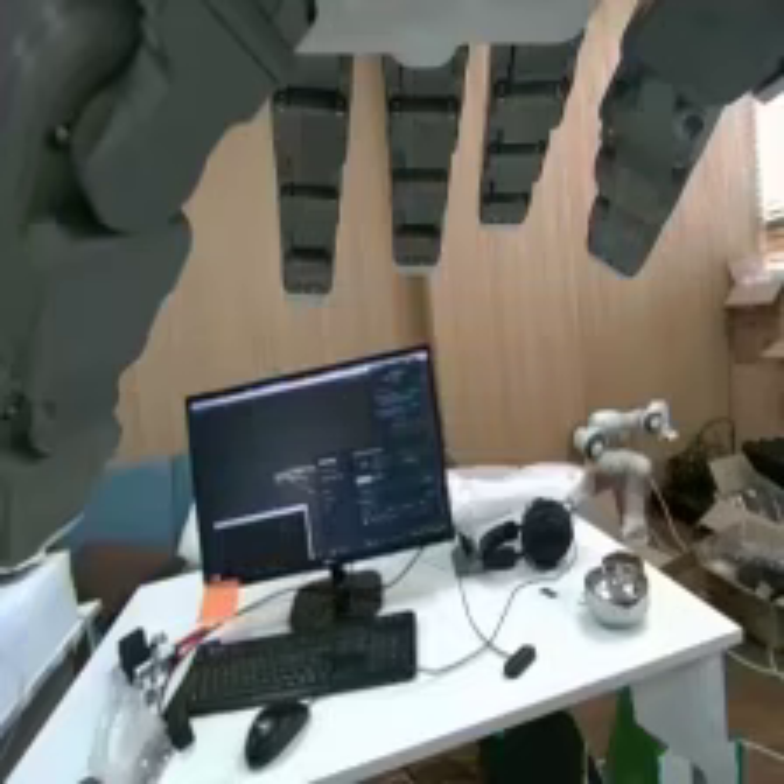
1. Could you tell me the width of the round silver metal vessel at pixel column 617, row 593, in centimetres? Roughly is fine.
About 10 centimetres
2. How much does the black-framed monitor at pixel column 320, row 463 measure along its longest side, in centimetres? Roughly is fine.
About 53 centimetres
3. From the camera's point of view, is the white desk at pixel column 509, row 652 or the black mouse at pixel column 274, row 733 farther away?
The white desk
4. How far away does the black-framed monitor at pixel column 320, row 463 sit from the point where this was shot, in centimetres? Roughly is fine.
About 102 centimetres
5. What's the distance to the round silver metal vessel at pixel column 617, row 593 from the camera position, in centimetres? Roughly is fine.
About 84 centimetres
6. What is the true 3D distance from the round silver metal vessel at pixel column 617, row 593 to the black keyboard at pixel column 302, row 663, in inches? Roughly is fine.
About 22 inches
